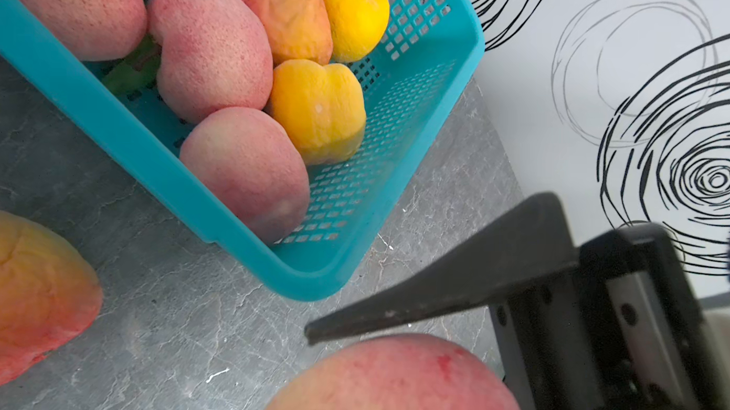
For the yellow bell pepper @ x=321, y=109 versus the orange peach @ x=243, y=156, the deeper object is the yellow bell pepper.
